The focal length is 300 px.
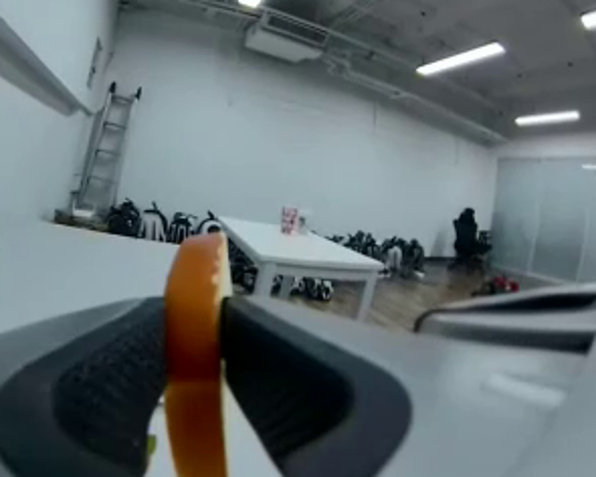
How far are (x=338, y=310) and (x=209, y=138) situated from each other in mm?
2241

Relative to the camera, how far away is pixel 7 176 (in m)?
1.128

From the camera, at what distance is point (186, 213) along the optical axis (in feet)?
10.849

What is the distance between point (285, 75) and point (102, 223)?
2924mm

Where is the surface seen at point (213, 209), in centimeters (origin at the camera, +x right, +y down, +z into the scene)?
(-95.8, -31.7, 346.1)

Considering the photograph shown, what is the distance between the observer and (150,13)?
8.516 feet

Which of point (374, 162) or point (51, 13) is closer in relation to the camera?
point (51, 13)

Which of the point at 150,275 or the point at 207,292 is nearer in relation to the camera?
the point at 207,292

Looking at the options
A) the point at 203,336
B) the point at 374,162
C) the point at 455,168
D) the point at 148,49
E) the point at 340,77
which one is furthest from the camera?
the point at 455,168

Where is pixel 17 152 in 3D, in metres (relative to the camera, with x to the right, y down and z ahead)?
(-1.546, -0.400, 1.178)

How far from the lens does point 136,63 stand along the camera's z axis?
2.657m

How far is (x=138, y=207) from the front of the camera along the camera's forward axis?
3004 millimetres

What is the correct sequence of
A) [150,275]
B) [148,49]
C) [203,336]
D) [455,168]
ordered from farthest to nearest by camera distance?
[455,168] → [148,49] → [150,275] → [203,336]

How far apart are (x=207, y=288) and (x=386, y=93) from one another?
16.713ft

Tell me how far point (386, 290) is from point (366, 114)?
2.430 metres

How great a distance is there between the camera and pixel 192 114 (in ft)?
10.233

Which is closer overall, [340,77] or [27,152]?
[27,152]

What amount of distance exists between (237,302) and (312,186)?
404.7 centimetres

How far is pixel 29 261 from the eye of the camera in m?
0.494

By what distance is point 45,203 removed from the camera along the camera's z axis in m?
1.856

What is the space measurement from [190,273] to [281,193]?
381.5 cm

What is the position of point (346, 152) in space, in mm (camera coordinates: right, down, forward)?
(707, -1155, 4300)

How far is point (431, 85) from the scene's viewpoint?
490.0cm
